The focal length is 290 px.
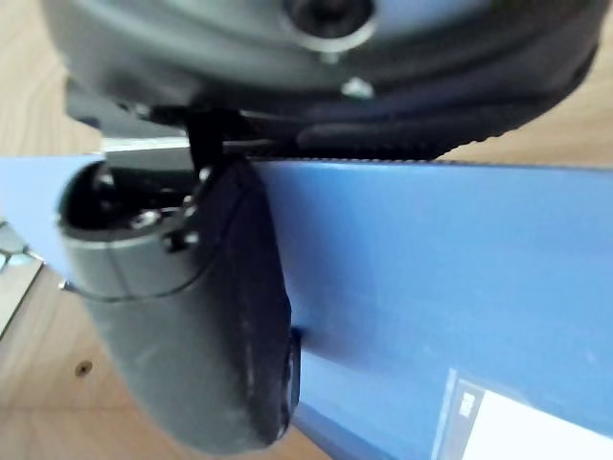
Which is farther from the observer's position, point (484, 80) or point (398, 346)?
point (398, 346)

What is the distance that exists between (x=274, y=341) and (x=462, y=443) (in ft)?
0.236

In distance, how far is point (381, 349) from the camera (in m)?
0.083

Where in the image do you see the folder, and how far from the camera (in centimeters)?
[431,287], 6.2 centimeters

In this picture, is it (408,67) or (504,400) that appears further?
(504,400)

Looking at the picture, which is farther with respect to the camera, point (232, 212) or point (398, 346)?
point (398, 346)

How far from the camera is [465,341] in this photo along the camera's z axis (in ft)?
0.218

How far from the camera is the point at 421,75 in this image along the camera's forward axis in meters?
0.044

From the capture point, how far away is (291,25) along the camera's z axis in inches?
1.50

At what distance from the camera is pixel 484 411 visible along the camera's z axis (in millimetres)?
78

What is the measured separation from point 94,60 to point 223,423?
2.74 inches

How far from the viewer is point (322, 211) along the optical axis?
0.212 ft

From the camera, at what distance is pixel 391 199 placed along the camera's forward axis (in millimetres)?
55

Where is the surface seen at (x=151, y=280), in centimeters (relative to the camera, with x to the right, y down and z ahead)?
(-2.5, 0.7, 4.5)

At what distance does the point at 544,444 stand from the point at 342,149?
91 millimetres

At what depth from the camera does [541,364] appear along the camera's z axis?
0.060 meters

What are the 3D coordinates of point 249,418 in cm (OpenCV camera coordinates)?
(-1.4, 3.9, 6.3)

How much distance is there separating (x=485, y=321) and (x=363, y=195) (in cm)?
3.7
